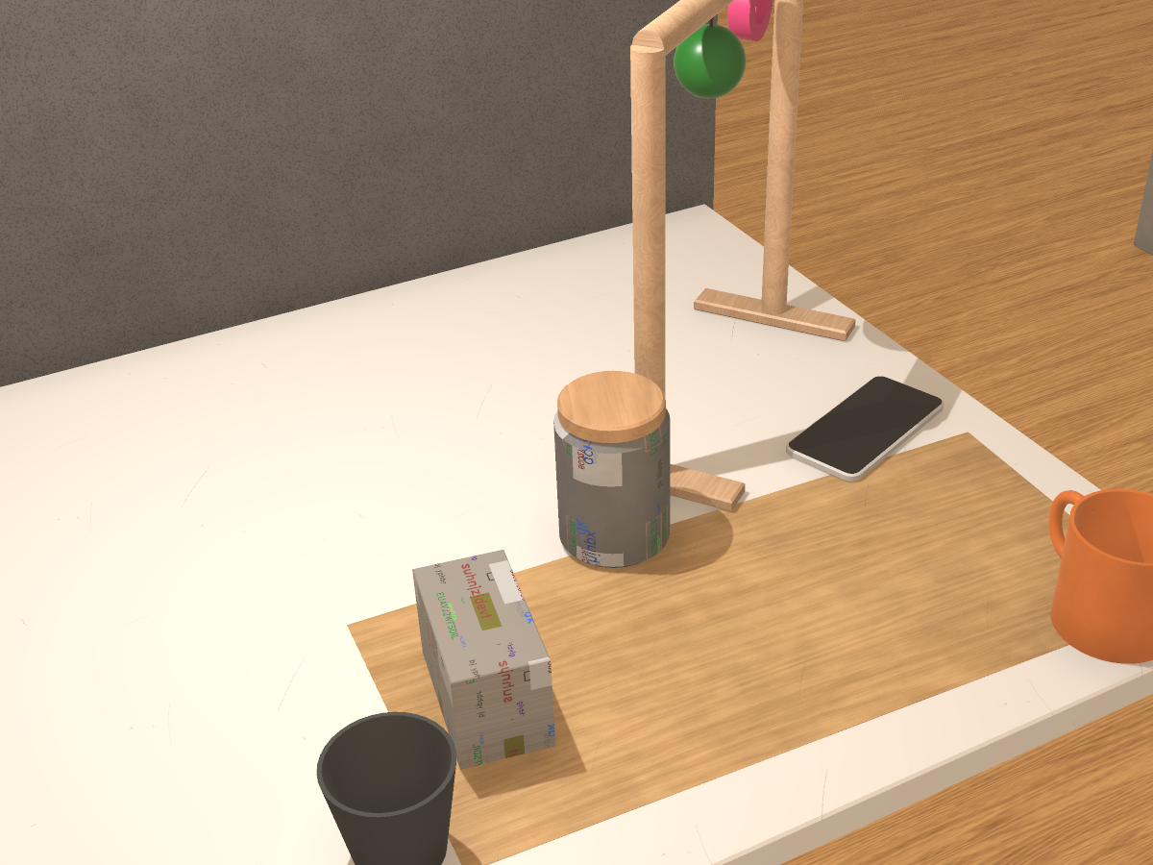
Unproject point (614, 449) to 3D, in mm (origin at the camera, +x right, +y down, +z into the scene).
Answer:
(28, 12, 1071)

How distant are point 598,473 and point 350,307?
51.5 centimetres

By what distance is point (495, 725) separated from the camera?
95.7 cm

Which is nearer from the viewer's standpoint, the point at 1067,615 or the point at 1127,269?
the point at 1067,615

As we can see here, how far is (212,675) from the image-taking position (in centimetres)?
105.5

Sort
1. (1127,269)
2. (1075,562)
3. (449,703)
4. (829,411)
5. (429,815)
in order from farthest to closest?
1. (1127,269)
2. (829,411)
3. (1075,562)
4. (449,703)
5. (429,815)

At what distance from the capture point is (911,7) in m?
4.604

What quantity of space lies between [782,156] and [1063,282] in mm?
1954

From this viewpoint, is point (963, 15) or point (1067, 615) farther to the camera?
point (963, 15)

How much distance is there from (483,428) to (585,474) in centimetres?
24.2

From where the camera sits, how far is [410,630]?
3.567ft

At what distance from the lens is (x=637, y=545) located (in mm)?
1124

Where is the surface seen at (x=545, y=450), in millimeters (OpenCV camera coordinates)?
(-28, 16, 1277)

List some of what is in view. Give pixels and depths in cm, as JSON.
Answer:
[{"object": "phone", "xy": [865, 428], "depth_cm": 127.4}, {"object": "box", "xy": [484, 658], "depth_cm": 94.3}]

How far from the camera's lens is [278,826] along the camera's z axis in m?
0.937

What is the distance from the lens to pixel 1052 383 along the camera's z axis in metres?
2.773

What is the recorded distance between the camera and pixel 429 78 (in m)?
1.440

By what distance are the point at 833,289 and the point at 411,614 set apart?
215.9 centimetres
